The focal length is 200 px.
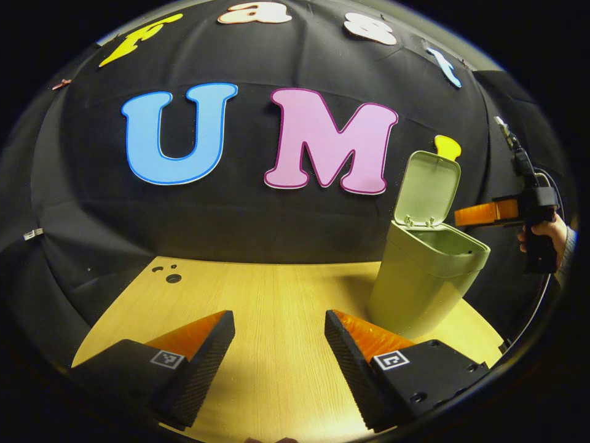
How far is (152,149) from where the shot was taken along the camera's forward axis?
0.374 meters

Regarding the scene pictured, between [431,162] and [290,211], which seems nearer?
[431,162]

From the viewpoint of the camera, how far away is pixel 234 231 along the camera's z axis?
551 mm

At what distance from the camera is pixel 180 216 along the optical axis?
1.634ft

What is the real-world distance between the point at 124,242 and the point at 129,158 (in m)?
0.343

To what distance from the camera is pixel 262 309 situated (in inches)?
17.21

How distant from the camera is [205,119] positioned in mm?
377

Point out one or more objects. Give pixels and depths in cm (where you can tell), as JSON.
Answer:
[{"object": "wooden table", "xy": [263, 295], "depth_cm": 49.3}, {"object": "cable", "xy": [538, 307]}, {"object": "bin", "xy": [420, 280], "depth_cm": 29.3}]

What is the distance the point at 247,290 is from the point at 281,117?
522mm

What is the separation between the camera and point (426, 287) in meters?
0.283

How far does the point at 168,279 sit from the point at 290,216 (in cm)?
44.0

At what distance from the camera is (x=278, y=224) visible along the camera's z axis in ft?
1.834

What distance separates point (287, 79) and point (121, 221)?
680mm

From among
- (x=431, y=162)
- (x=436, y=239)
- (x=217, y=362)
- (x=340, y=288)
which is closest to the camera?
(x=217, y=362)

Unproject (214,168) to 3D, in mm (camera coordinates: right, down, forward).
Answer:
(-199, -153, 445)

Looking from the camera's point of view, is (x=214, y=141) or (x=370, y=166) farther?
(x=370, y=166)

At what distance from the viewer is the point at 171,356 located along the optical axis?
5.6 centimetres

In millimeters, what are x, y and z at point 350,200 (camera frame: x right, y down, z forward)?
(162, -70, 551)
